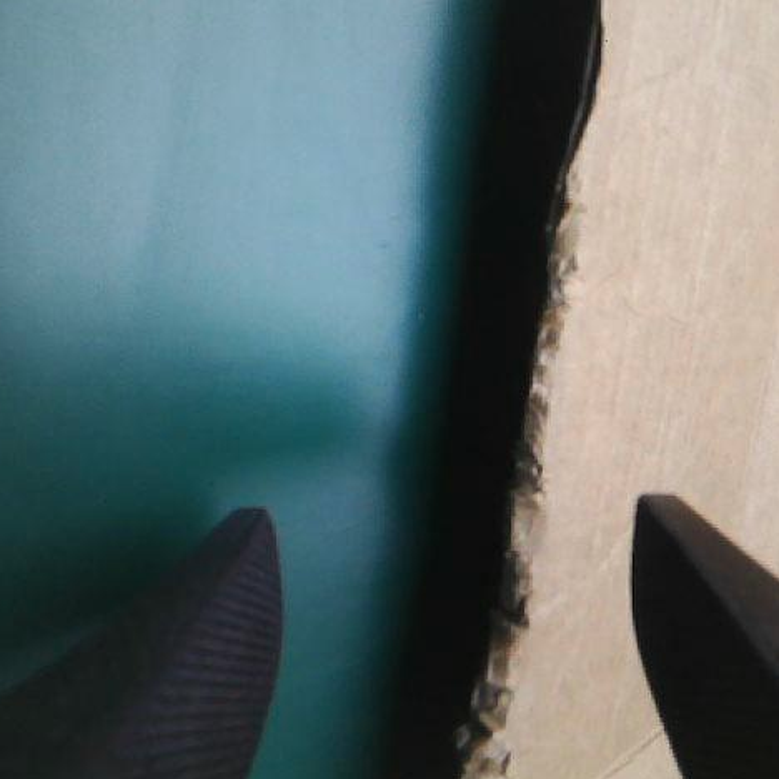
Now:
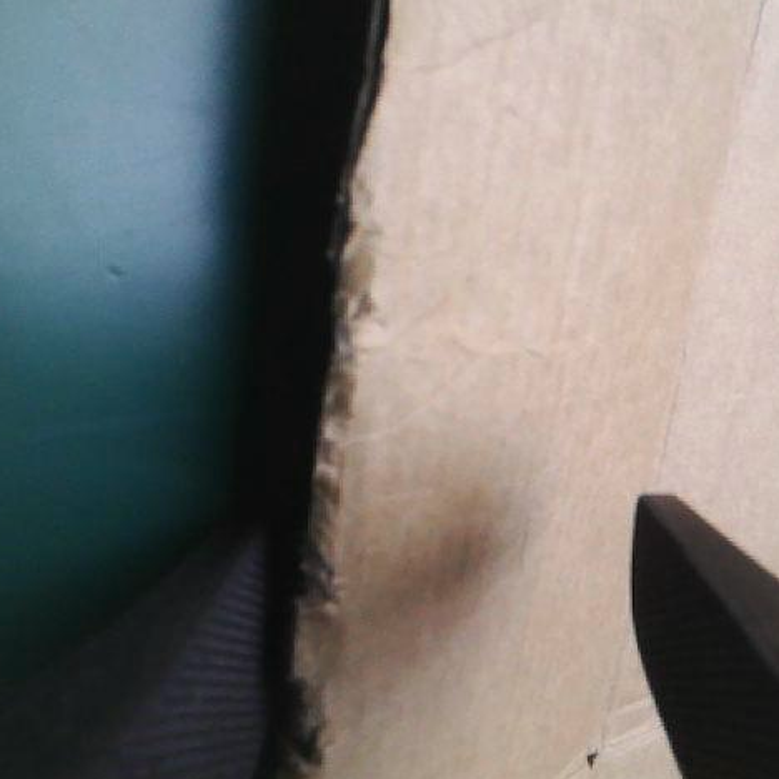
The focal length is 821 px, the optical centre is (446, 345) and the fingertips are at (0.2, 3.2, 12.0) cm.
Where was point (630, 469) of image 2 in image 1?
[735, 436]
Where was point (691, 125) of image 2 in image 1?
out of view
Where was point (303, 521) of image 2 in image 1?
[518, 432]
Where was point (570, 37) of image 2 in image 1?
[703, 80]
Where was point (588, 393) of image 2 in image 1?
[709, 361]
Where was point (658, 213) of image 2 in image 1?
[759, 221]
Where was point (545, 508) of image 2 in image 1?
[678, 451]
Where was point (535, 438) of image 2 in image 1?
[673, 391]
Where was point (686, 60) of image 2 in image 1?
out of view
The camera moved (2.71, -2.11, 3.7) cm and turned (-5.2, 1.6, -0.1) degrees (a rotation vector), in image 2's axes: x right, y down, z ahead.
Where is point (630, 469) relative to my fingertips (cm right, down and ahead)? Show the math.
Same point in image 1: (735, 436)
Lens distortion: small
Corrected for the turn = (735, 436) rotated by (5.2, -1.6, 0.1) degrees = (708, 361)
Shift in y = 361 - 469 = -108 px
Pixels from centre = 361 - 345 = 16 px
Depth = (focal length × move down - pixels from centre × move ahead) / shift = (821 × (-2.11) - 16 × 3.7) / (-108) = (-1732.31 - 59.2) / (-108) = -1791.51 / (-108) = 16.6 cm
Right of the camera = (x - centre x) × depth / focal length = (630 - 446) × 16.6 / 821 = 3.7 cm
Down from the camera = (y - centre y) × depth / focal length = (469 - 345) × 16.6 / 821 = 2.5 cm
From the fingertips = (right, down, depth) - fingertips = (3.7, 2.5, 16.6) - (0.2, 3.2, 12.0) = (3.5, -0.7, 4.6) cm
Is that point where the fingertips would close? no
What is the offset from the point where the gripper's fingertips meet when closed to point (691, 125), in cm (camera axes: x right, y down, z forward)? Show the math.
Same point in image 1: out of view, so can't triangulate
Depth by eye ≈ 14.3 cm
Right of the camera = (x - centre x) × depth / focal length = (691 - 446) × 14.3 / 821 = 4.3 cm
Down from the camera = (y - centre y) × depth / focal length = (125 - 345) × 14.3 / 821 = -3.8 cm
From the fingertips = (right, down, depth) - fingertips = (4.3, -3.8, 14.3) - (0.2, 3.2, 12.0) = (4.1, -7.0, 2.3) cm
Is that point where the fingertips would close? no
